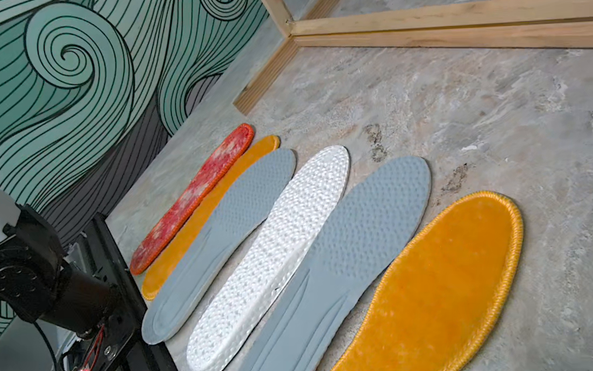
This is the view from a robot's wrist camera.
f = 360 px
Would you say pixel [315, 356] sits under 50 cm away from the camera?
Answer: Yes
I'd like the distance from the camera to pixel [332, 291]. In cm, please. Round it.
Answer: 27 cm
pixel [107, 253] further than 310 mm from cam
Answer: Yes
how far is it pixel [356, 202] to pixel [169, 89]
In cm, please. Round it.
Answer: 59 cm
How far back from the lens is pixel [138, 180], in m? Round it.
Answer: 0.72 m
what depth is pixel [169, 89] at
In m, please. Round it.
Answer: 0.78 m
